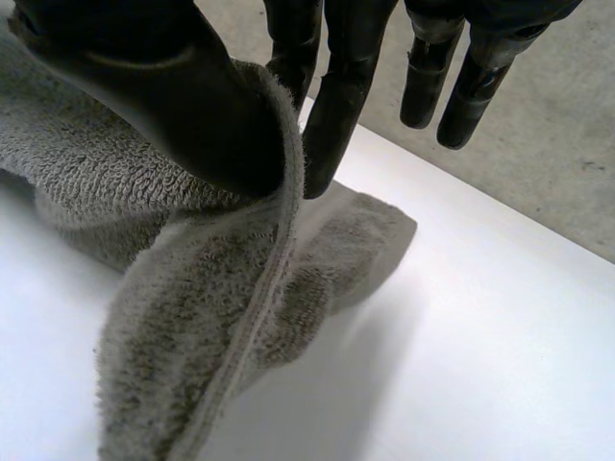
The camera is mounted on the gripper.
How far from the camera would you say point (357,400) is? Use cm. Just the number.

24.9

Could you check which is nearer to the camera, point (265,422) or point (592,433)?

point (265,422)

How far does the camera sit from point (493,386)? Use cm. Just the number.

29.4

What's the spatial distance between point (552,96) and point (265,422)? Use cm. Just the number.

58.2

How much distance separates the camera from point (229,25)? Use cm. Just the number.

77.7

